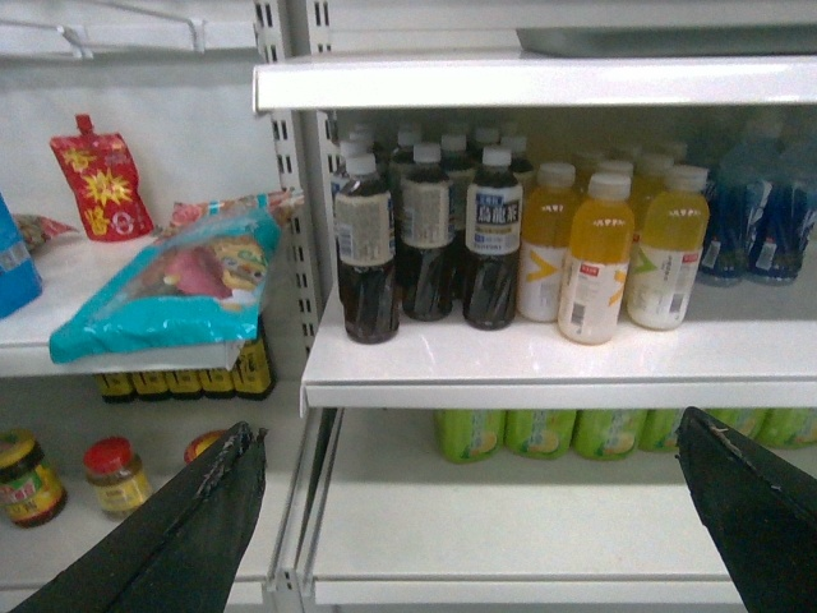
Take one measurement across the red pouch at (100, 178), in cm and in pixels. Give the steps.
Physical size ≈ 9.3 cm
Edges: (73, 190), (134, 165)
Size in the image = √((134 − 73)² + (190 − 165)²) = 66 px
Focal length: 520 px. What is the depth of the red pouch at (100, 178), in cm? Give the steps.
Depth = focal length × physical size ÷ size in the image = 520 × 9.3 ÷ 66 = 73.3 cm
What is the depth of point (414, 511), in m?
0.72
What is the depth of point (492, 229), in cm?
56.5
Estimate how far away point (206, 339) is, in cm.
49.0
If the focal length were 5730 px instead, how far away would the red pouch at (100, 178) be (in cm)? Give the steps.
Depth = focal length × physical size ÷ size in the image = 5730 × 9.3 ÷ 66 = 807.4 cm
